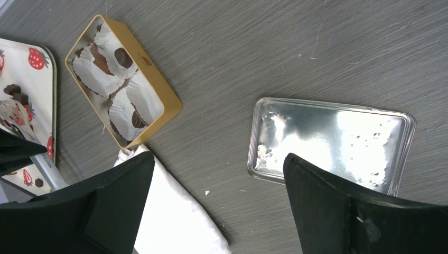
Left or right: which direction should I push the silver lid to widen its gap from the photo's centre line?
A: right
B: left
A

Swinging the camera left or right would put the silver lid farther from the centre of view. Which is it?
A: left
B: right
A

